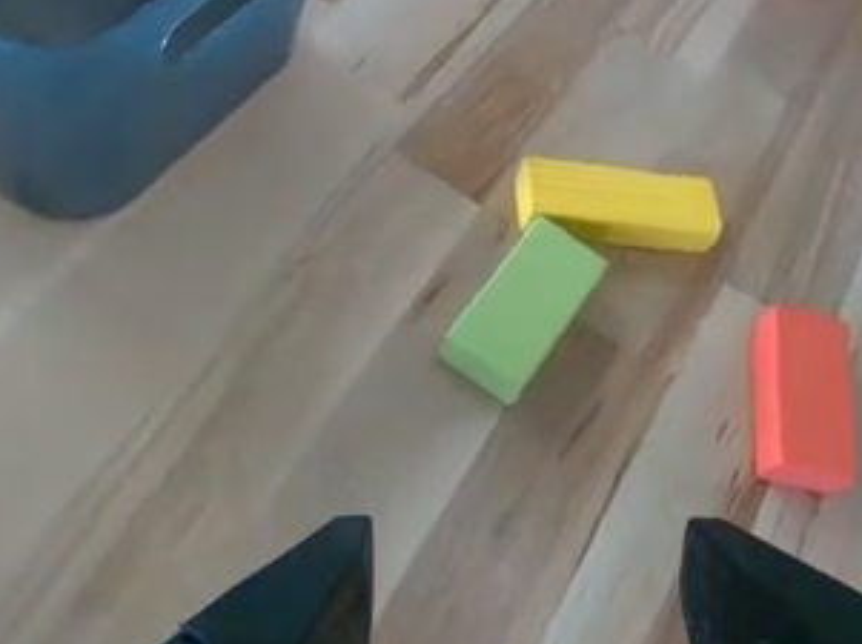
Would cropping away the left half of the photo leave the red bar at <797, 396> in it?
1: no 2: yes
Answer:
2
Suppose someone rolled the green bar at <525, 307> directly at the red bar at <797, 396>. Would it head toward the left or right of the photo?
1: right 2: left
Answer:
1
